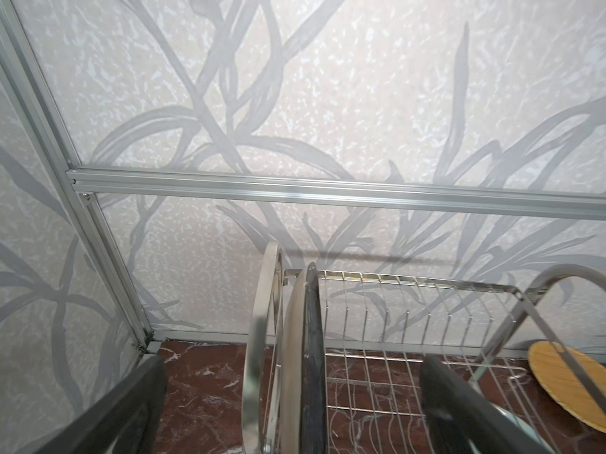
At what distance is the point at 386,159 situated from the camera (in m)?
0.408

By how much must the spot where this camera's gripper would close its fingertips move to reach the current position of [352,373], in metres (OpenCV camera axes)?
(0.112, 0.253, 0.474)

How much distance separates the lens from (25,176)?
34.2cm

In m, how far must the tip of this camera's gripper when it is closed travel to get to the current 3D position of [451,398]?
0.051

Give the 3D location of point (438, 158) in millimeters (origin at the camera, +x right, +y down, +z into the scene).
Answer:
(212, -101, 408)

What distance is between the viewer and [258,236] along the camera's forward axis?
484 mm

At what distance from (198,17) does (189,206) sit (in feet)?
0.855

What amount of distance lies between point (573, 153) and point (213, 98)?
54.5 cm

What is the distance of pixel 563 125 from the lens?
38.3cm

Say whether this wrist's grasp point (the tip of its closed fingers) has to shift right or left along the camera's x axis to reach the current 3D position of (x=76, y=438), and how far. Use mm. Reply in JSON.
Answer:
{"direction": "left", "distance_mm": 49}

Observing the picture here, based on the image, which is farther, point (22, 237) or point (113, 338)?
point (113, 338)

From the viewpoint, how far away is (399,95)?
0.359 meters

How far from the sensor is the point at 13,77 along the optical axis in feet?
1.007

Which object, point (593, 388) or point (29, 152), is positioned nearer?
point (593, 388)

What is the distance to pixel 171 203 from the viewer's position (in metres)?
0.442

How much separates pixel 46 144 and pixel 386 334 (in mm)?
735

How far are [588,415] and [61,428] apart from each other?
0.989 metres

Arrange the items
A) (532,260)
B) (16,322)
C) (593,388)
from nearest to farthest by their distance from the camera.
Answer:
(593,388) → (16,322) → (532,260)

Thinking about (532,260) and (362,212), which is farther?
(532,260)

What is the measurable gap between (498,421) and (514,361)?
0.758 metres

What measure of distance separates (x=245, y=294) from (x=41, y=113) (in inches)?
17.23

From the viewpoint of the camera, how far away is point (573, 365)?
0.873 ft

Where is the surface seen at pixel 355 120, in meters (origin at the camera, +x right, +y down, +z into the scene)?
(0.075, -0.145, 0.376)

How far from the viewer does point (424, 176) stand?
1.394 feet

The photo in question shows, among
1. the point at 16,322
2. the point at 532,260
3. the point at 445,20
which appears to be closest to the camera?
the point at 445,20

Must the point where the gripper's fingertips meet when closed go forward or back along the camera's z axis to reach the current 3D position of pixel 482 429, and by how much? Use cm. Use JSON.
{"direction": "back", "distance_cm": 2.8}

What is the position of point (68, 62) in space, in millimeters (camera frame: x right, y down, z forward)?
(-312, -205, 324)
